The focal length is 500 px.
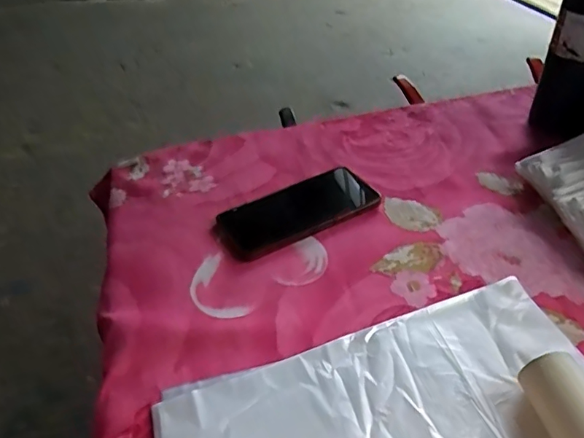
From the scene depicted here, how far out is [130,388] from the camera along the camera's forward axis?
39.0 centimetres

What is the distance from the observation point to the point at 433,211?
0.51 m

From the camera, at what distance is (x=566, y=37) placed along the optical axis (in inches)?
21.63

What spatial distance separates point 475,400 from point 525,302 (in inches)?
4.11

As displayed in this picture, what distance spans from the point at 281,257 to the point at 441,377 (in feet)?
0.60

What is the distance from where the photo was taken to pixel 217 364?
0.39 meters

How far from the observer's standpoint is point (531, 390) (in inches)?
12.77

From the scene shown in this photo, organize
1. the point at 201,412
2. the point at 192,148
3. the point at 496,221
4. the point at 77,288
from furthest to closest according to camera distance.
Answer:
the point at 77,288
the point at 192,148
the point at 496,221
the point at 201,412

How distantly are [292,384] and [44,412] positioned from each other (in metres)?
0.85

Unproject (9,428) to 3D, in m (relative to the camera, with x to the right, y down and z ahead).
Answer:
(-0.549, 0.407, 0.978)

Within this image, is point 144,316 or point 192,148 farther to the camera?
point 192,148

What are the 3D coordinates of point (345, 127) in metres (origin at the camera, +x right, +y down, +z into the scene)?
(0.069, -0.119, 0.643)

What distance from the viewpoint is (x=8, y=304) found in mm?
1209

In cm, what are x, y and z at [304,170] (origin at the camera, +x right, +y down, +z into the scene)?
(1.4, -5.5, 56.6)

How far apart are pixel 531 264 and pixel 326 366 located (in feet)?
0.71

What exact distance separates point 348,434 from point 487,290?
172 mm

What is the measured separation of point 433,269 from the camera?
1.492 feet

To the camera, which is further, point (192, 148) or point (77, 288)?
point (77, 288)

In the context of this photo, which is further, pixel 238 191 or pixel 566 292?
pixel 238 191

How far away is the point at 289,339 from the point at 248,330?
3.7cm

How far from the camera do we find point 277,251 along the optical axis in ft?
1.60

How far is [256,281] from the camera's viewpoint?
1.490 feet

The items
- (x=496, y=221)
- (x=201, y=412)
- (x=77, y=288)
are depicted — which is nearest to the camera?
(x=201, y=412)
